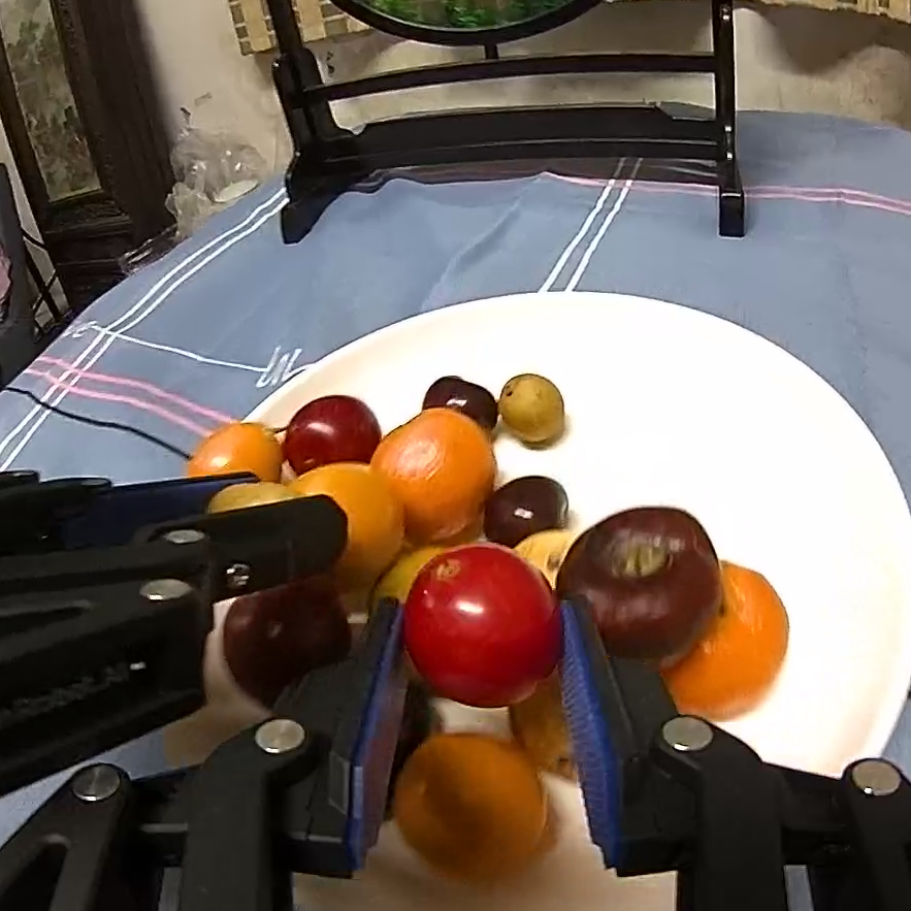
<question>If you cropped rows off the bottom of the photo one at a time, which of the red tomato at (480, 617) or the bright red fruit at (330, 430) would disappear first?</question>
<answer>the red tomato</answer>
<question>If a gradient fades the image to black at its top edge, which of the red tomato at (480, 617) or the bright red fruit at (330, 430) would be dimmed more?</question>
<answer>the bright red fruit</answer>
<question>Is a left pan the correct fix for the plate at (691, 412) being off-centre?</question>
<answer>no</answer>
<question>From the camera's view, a person staring at the bright red fruit at (330, 430) hears 'look at the red tomato at (480, 617)'. Which way do they turn, left or right?</question>
<answer>right</answer>
<question>If the bright red fruit at (330, 430) and the red tomato at (480, 617) were lined up directly in front of the lens without changing how far each is from it, which would stay fully visible, the bright red fruit at (330, 430) or the red tomato at (480, 617)?</question>
<answer>the red tomato</answer>
<question>Dragging a cursor across the photo from the right edge to the left edge, which would it pass first, the bright red fruit at (330, 430) or the red tomato at (480, 617)?</question>
<answer>the red tomato</answer>
